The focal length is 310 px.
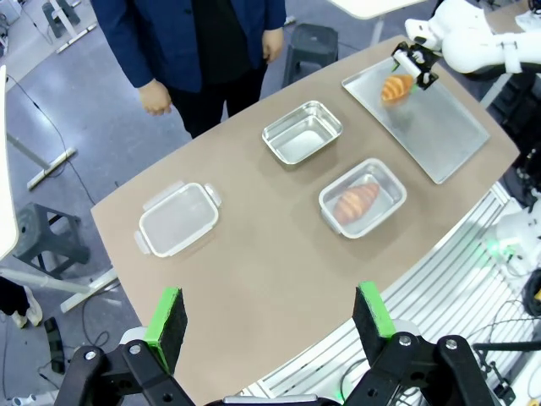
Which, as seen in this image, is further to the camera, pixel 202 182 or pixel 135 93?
pixel 135 93

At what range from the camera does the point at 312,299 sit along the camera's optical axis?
65.5cm

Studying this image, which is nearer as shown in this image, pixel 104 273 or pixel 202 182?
pixel 202 182

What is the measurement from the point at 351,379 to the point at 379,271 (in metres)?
0.306

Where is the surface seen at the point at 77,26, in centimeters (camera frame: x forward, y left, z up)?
(248.1, 213.0, 199.6)

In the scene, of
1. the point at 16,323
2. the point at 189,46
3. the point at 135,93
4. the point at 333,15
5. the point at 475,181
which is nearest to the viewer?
the point at 189,46

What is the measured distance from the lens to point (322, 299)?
2.150ft

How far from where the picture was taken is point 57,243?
1319 millimetres

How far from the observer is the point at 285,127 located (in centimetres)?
78.4

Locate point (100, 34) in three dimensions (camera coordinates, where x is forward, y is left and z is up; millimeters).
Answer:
(2349, 1673, 1704)

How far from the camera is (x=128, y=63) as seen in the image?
638mm

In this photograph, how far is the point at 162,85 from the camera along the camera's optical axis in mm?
761

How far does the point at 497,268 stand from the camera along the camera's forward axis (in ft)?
2.545

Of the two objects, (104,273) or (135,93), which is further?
(135,93)

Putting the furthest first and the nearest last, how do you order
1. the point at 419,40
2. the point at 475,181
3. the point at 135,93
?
the point at 135,93 > the point at 475,181 > the point at 419,40

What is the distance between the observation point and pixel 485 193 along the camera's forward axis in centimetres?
72.0

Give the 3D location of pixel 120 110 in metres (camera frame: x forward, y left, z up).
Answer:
(1.954, 1.078, 0.699)

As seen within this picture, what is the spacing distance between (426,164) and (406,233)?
0.209m

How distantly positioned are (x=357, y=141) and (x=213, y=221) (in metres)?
0.425

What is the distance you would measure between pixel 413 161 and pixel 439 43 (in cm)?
32.1

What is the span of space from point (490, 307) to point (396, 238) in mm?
445

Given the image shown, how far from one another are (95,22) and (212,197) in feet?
9.935

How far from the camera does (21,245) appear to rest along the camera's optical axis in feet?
3.852
